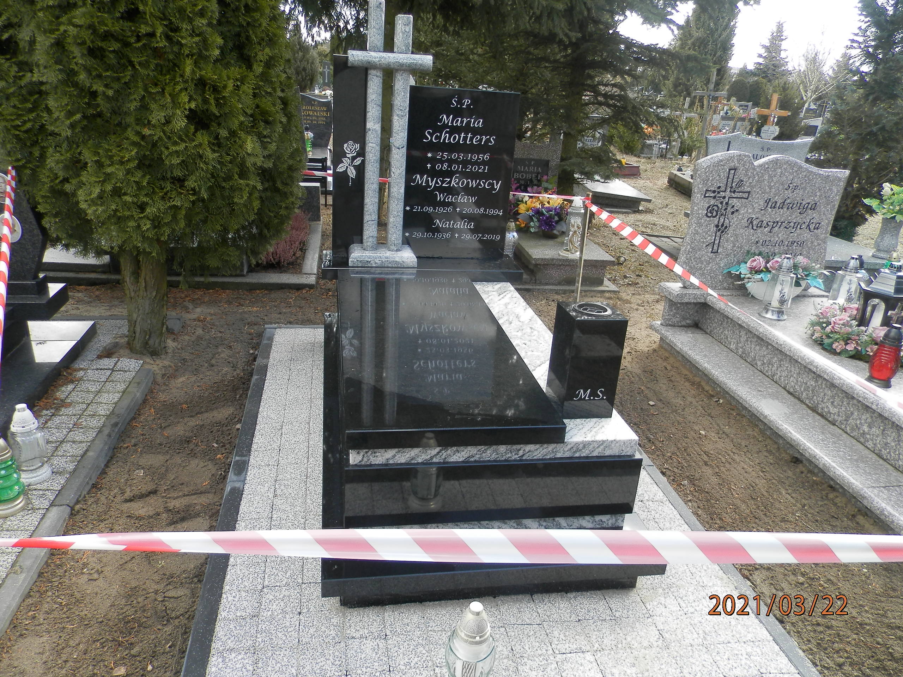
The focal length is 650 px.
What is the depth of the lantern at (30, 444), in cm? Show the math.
Endpoints: (16, 405), (42, 481)
True size ≈ 26.3 cm
Size in pixels = √((42 - 16)² + (481 - 405)²) = 80 px
Depth = focal length · true size / size in pixels = 650 · 26.3 / 80 = 213.7 cm
